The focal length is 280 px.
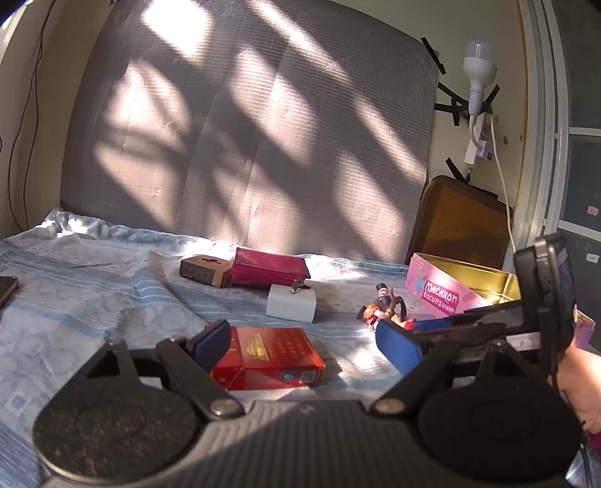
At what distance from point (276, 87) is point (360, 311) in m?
0.41

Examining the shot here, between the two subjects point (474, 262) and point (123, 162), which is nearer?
point (123, 162)

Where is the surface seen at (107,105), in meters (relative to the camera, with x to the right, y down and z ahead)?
(-0.384, -0.295, 0.377)

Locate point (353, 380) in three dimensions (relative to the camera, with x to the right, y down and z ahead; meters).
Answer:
(0.039, 0.103, 0.220)

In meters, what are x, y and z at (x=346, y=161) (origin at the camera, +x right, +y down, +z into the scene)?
(0.077, -0.189, 0.521)

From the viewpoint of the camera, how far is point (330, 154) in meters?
0.51

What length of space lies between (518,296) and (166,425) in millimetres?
723

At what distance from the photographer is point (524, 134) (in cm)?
60.3

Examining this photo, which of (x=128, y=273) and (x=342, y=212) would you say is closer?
(x=128, y=273)

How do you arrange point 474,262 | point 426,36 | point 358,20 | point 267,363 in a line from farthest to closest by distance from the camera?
point 474,262, point 426,36, point 358,20, point 267,363

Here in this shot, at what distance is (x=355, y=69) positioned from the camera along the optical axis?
0.46m

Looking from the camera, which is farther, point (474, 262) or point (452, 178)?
point (474, 262)

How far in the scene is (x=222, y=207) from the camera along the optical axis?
0.50 m

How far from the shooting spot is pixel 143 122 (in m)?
0.41

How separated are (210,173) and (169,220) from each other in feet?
0.39

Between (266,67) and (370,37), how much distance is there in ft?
0.79

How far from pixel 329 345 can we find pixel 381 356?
0.06 metres

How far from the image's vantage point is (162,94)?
404 millimetres

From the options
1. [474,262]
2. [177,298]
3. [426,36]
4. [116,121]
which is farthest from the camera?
[474,262]

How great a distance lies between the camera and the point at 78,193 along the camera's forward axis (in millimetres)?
412

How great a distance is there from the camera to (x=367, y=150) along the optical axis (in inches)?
20.61

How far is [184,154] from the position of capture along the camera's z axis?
0.45 meters

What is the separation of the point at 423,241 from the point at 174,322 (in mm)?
534
